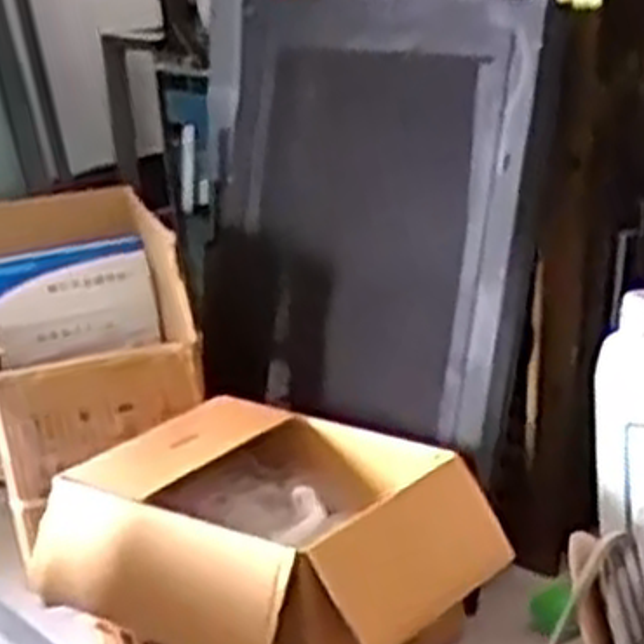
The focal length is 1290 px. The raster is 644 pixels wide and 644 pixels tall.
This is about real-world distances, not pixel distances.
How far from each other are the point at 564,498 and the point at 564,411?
0.138m

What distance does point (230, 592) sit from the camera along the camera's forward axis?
1384 mm

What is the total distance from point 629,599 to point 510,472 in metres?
0.442

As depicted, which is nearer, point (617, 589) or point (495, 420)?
point (617, 589)

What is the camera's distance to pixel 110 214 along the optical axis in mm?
2170

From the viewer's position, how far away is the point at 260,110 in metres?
2.042

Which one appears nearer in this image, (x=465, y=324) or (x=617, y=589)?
(x=617, y=589)

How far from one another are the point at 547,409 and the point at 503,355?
0.599 ft

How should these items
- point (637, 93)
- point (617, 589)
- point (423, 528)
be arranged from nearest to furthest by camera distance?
point (617, 589) → point (423, 528) → point (637, 93)

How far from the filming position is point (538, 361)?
1.701 m

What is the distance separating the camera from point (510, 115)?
158.1cm

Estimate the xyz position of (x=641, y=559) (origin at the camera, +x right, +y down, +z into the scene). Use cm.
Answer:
(34.7, 25.7, 137.9)

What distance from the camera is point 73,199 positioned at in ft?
6.950

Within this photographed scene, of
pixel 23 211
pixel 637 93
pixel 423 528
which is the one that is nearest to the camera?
pixel 423 528

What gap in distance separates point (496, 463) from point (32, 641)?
2.772 ft

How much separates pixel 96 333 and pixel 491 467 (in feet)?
2.420

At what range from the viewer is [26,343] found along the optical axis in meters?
2.042

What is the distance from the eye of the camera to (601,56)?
5.313 feet

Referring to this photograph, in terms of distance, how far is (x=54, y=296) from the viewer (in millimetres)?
2092

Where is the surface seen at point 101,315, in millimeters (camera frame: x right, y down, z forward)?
(-355, -9, 2111)

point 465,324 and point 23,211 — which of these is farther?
point 23,211

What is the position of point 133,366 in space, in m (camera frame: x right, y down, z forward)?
(-0.264, 0.063, 1.825)

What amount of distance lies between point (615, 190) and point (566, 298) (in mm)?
154
